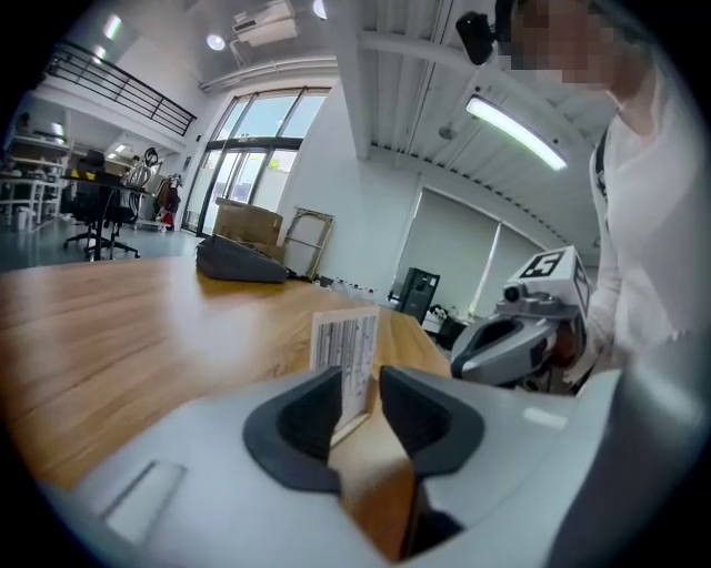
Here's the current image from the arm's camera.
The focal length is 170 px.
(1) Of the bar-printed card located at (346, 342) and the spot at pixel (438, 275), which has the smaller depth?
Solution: bar-printed card located at (346, 342)
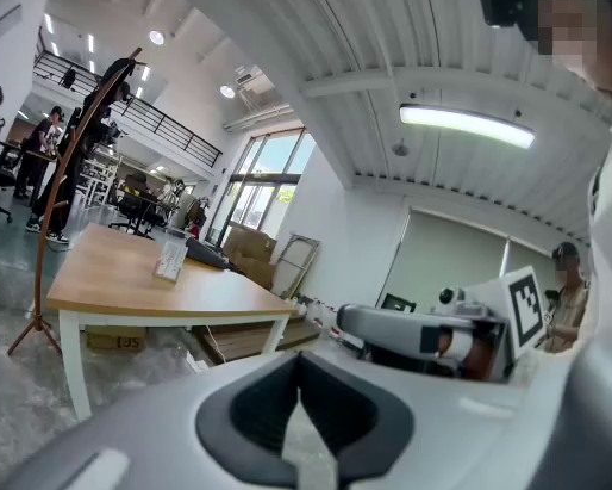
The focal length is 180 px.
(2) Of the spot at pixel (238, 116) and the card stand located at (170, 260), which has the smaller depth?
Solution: card stand located at (170, 260)
